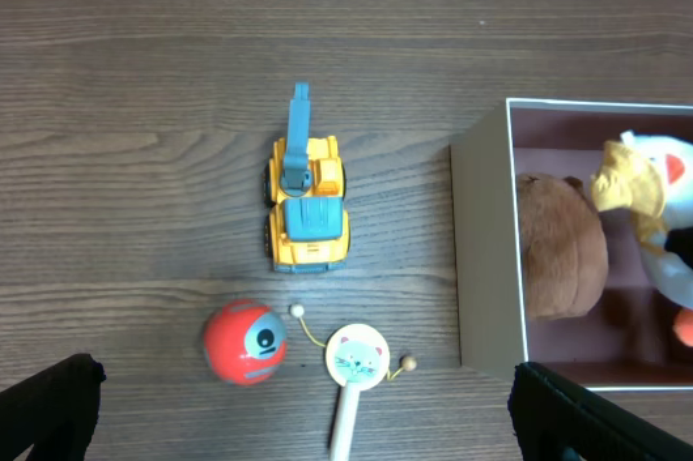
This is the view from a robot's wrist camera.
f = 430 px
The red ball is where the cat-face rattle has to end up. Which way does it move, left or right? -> left
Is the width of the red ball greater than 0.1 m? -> no
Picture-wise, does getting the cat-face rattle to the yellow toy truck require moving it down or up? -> up
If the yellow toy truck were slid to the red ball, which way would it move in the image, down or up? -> down
